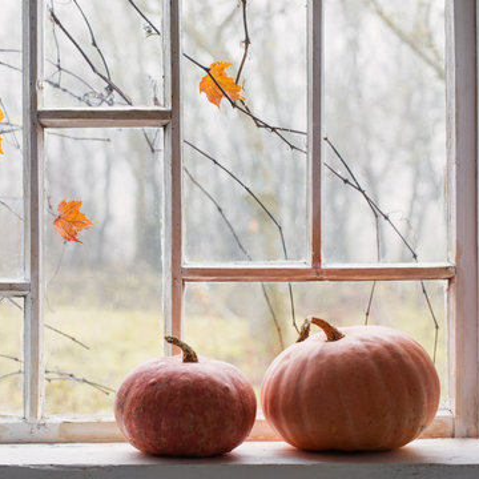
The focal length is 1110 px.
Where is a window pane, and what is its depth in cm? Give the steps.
Position in the image: (101, 265)
Edge pixels: (91, 411), (115, 129)
Apparent size = sqrt((115 - 91)^2 + (411 - 129)^2) = 283 px
Actual size: about 44.2 cm
Depth = focal length * actual size / apparent size = 1110 * 44.2 / 283 = 173.4 cm
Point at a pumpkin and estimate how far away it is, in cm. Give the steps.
Position in the image: (350, 390)
Edge pixels: (261, 395), (438, 383)
Apparent size = sqrt((438 - 261)^2 + (395 - 383)^2) = 177 px
Actual size: about 24.7 cm
Depth = focal length * actual size / apparent size = 1110 * 24.7 / 177 = 154.9 cm
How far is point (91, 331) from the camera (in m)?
1.73
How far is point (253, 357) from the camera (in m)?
1.73
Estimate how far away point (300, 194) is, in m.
1.74
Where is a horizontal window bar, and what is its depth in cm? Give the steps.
Position in the image: (316, 272)
Edge pixels: (182, 274), (454, 272)
Apparent size = sqrt((454 - 182)^2 + (274 - 272)^2) = 272 px
Actual size: about 41.9 cm
Depth = focal length * actual size / apparent size = 1110 * 41.9 / 272 = 171.0 cm
